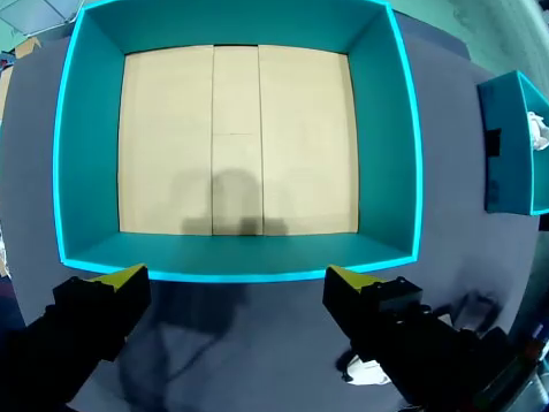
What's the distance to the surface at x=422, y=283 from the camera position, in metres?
Approx. 0.402 metres.
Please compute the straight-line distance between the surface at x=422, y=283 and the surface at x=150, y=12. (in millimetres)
Approx. 613 millimetres.
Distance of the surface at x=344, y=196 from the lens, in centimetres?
Approx. 34.5 centimetres.
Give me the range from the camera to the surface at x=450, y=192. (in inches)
Approx. 15.3 inches.
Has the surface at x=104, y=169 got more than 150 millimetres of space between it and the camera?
Yes.
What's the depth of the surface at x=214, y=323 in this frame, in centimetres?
Approx. 35.1 centimetres.
